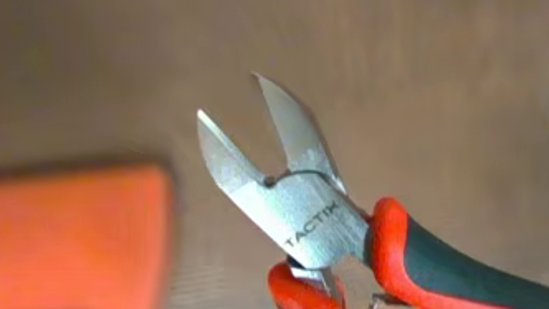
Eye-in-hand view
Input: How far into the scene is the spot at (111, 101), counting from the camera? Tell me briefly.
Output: Maybe 19.5 cm.
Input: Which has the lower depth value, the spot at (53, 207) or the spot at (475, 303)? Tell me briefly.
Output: The spot at (475, 303) is nearer.
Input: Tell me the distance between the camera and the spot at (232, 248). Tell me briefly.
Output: It's about 18.9 cm away.
